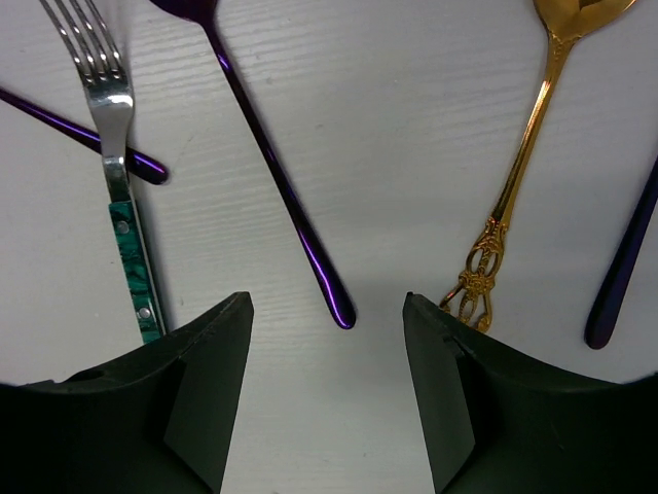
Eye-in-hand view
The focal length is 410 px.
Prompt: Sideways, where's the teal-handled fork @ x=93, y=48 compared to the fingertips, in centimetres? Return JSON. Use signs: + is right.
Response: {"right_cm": -11}

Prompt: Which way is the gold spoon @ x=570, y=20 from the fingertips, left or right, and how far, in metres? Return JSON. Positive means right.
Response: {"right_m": 0.09}

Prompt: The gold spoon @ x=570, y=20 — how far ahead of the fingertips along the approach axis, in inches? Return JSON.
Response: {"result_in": 3}

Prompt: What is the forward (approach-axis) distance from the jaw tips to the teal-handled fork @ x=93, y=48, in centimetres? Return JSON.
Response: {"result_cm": 10}

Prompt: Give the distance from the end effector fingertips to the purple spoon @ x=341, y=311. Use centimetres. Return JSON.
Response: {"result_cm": 5}

